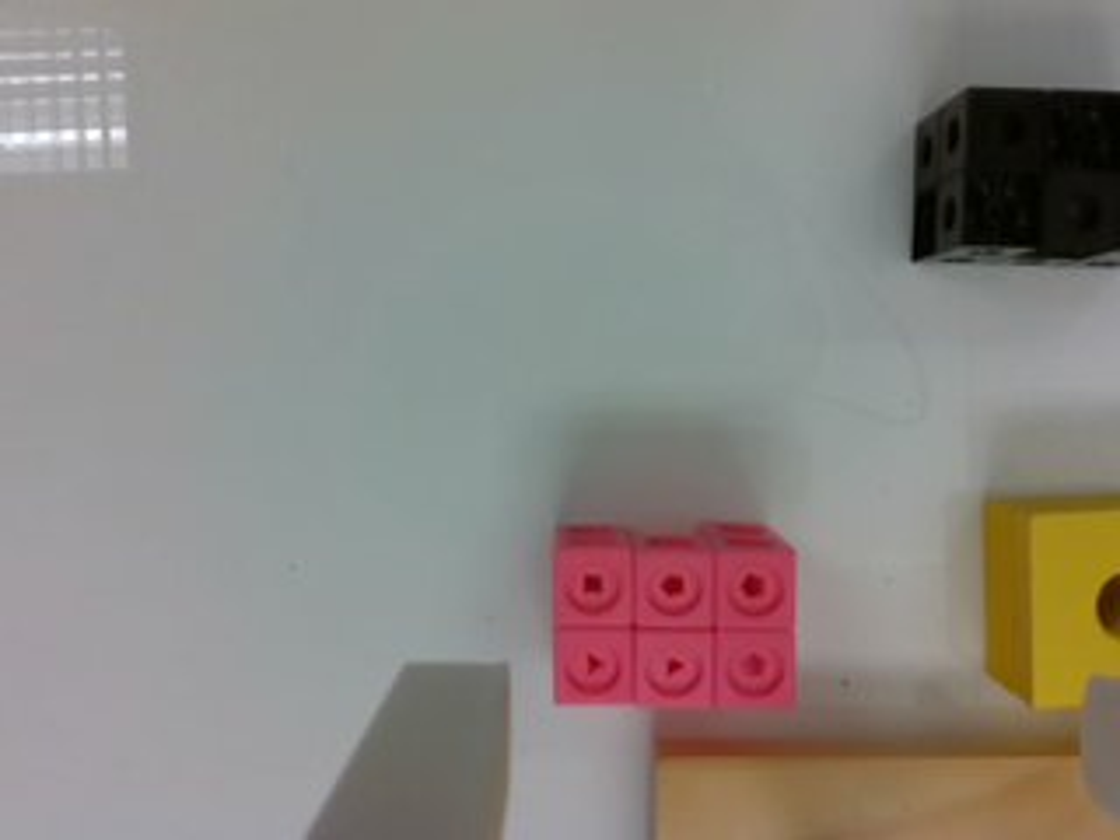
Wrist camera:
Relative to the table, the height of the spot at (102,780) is zero inches.
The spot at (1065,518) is one inch above the table.
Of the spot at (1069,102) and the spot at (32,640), the spot at (1069,102) is higher.
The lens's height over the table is twelve inches.
